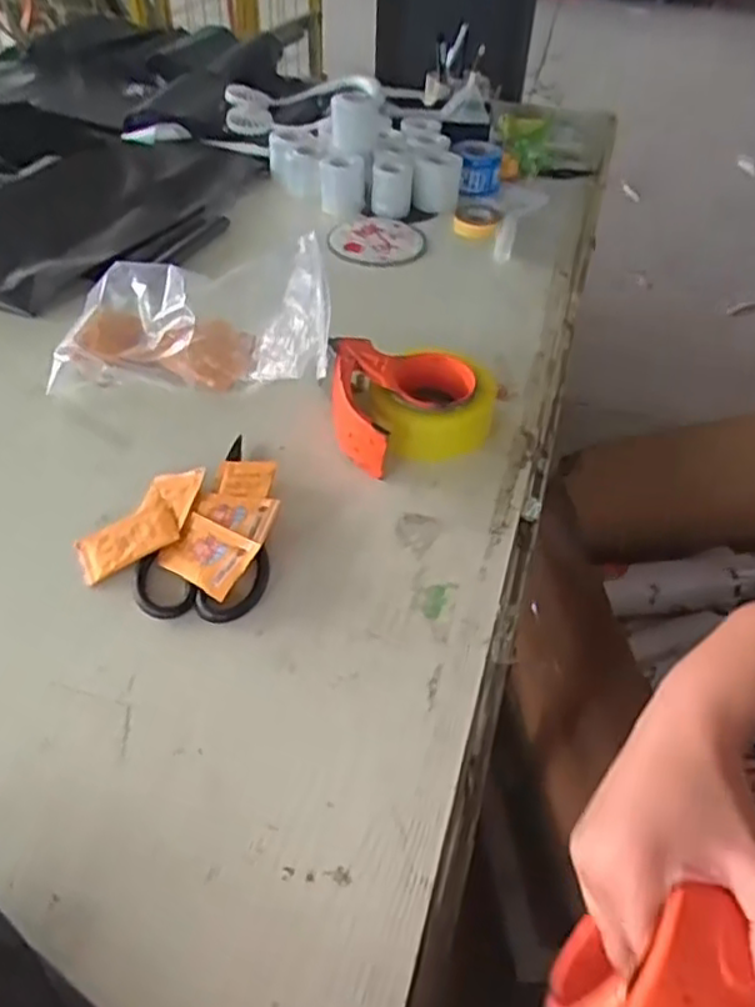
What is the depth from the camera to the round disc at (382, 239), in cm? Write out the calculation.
Edge pixels: (327, 242), (425, 242)
Physical span across the view ~ 13.7 cm
Apparent span = 425 - 327 = 98 px
Focal length ~ 770 px
Depth = focal length * physical span / apparent span = 770 * 13.7 / 98 = 107.6 cm
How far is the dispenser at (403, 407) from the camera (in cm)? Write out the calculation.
Edge pixels: (331, 405), (495, 405)
Physical span across the view ~ 16.1 cm
Apparent span = 495 - 331 = 164 px
Depth = focal length * physical span / apparent span = 770 * 16.1 / 164 = 75.6 cm
